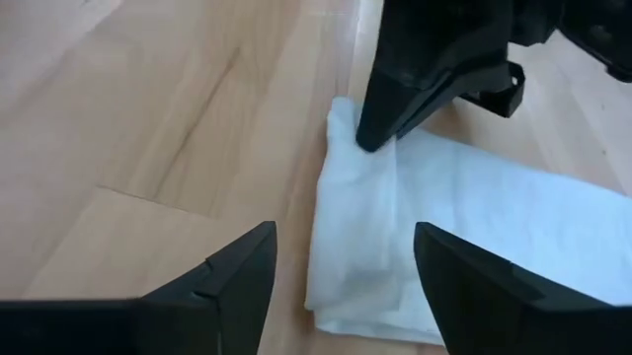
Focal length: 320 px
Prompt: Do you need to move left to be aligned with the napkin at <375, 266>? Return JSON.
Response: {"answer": false}

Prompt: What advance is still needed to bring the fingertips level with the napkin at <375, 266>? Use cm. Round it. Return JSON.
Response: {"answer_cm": 2}

